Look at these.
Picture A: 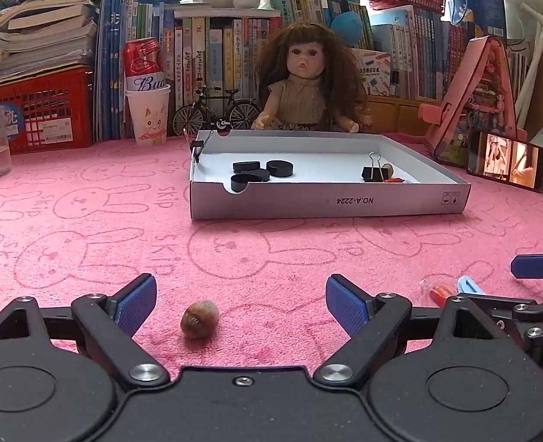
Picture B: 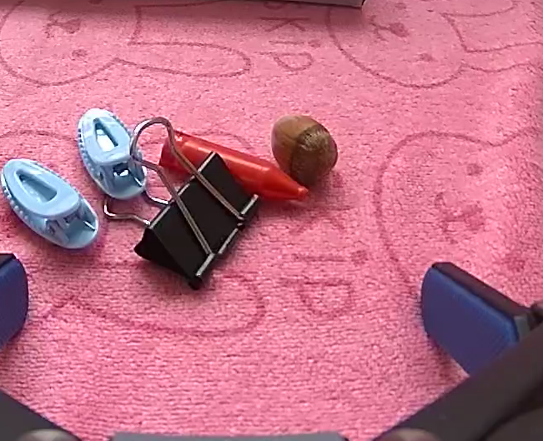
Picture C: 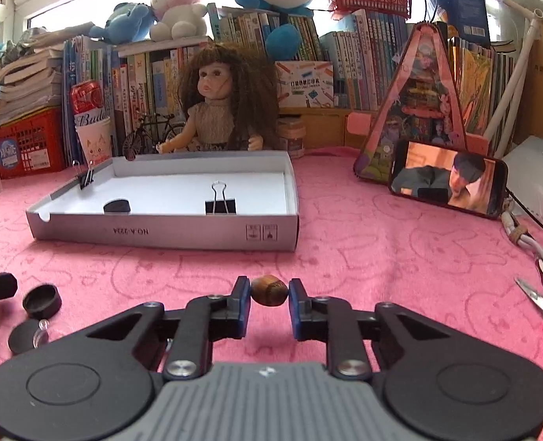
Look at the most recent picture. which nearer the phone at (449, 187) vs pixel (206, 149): The phone at (449, 187)
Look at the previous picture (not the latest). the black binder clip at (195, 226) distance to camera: 165 mm
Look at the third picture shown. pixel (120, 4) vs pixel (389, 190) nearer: Pixel (389, 190)
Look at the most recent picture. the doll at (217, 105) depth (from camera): 482 mm
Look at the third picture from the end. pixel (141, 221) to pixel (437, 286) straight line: 249 mm
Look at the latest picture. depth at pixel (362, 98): 573 mm
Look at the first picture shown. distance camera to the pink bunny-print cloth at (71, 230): 247 mm
